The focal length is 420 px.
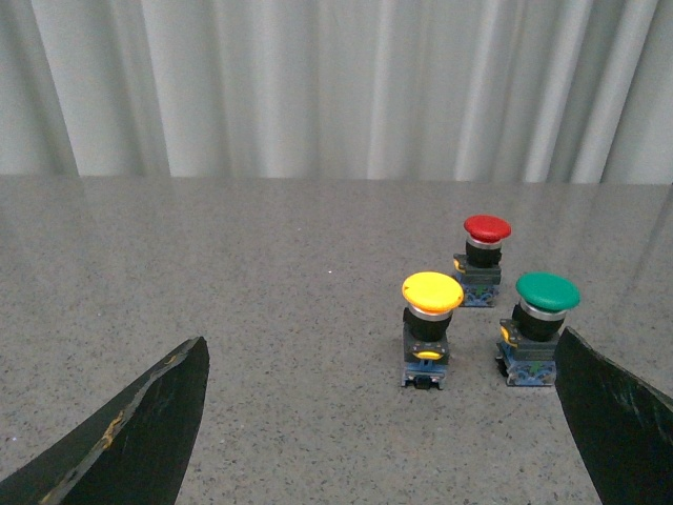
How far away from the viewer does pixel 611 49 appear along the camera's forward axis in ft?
1.93

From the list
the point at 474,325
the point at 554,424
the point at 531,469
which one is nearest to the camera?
the point at 531,469

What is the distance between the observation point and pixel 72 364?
0.31 m

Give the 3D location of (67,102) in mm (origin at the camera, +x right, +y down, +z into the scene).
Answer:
(-396, -230, 614)

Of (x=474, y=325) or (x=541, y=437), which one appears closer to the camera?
(x=541, y=437)

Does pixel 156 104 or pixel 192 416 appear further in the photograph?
pixel 156 104

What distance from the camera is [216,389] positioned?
0.29 meters

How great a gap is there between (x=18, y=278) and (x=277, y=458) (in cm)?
33.8

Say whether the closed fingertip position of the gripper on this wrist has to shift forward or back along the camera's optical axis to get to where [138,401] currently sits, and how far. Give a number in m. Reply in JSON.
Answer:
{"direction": "back", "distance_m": 0.029}

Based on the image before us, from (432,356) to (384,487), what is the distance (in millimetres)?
85

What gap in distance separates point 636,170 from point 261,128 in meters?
0.60

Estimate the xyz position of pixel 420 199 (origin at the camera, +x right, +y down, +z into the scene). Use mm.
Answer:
(122, -86, 610)

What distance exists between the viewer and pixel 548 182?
0.69 metres

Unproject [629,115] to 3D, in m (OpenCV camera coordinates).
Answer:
(0.450, -0.220, 0.637)

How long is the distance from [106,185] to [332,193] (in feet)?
1.15

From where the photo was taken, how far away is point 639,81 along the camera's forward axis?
61.4 cm

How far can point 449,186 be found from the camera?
664 mm

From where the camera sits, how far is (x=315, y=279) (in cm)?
41.4

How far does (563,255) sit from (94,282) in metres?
0.49

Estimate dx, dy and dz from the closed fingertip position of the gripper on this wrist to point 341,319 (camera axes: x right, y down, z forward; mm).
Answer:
(-5, 30, 257)

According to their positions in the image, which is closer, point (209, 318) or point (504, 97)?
point (209, 318)

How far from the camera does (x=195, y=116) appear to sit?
0.64m

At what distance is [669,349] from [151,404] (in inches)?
15.62

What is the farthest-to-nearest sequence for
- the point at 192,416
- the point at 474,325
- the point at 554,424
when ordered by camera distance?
1. the point at 474,325
2. the point at 554,424
3. the point at 192,416

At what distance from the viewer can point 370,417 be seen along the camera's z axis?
26.9 cm

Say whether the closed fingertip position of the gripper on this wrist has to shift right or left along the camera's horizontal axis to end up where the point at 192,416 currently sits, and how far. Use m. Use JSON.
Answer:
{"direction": "left", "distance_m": 0.040}

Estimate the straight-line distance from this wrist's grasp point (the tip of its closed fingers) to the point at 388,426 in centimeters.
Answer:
18.4
